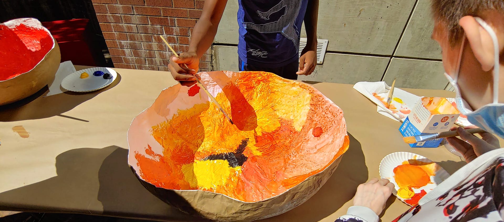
Prompt: teleop here, will the paper plate with paint blobs at <411, 175> fit between the pads at 300 millimeters open? (yes/no)
Response: yes

Prompt: Does a 500 millimeters opening suffice to grasp the white paper plate at <398, 161> across its width? (yes/no)
Response: yes

Prompt: Using depth, how far is the bowl interior painted orange at <249, 144> from the paper plate with paint blobs at <411, 175> in mm? A rough figure will do.
Response: roughly 521 millimeters

